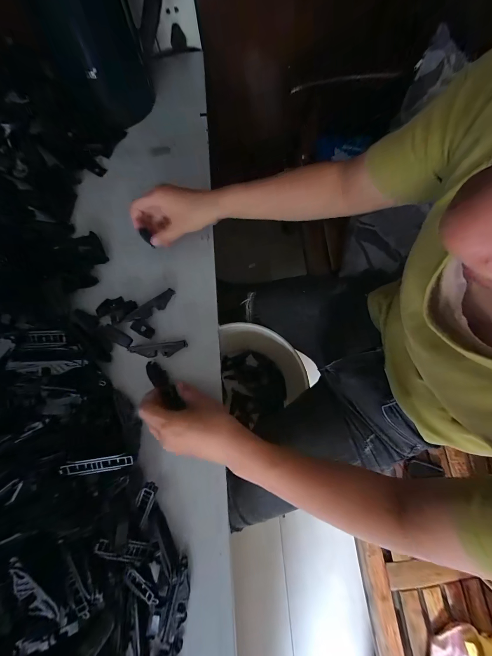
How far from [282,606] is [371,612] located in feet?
1.218

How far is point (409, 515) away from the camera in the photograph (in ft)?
0.741

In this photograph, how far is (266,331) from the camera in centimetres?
59.3

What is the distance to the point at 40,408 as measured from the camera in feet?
0.952

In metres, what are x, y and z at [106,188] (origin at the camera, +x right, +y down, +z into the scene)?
(-0.242, -0.243, 0.449)

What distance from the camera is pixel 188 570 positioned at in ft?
0.977

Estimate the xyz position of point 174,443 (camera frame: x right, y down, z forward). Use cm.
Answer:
(-7.8, 12.6, 28.2)

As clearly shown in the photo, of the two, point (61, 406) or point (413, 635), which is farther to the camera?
point (413, 635)

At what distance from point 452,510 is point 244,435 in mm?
195

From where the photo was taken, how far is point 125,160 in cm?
45.5

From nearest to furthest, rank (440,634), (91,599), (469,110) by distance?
(469,110) < (91,599) < (440,634)

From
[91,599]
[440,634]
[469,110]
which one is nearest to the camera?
[469,110]

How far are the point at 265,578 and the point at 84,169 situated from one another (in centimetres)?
112.8

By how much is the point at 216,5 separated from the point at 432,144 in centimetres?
53.7

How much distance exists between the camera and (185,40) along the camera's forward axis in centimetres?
52.1

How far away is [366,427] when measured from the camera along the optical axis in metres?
0.440

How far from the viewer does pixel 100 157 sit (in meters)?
0.449

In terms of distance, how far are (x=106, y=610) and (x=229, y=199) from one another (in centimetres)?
50.1

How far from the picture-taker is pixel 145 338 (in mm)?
373

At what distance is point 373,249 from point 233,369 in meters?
0.557

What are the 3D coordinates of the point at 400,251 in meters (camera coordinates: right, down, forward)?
(0.309, -0.154, 0.517)

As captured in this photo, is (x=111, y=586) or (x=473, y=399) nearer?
(x=473, y=399)

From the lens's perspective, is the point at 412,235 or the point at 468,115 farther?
the point at 412,235
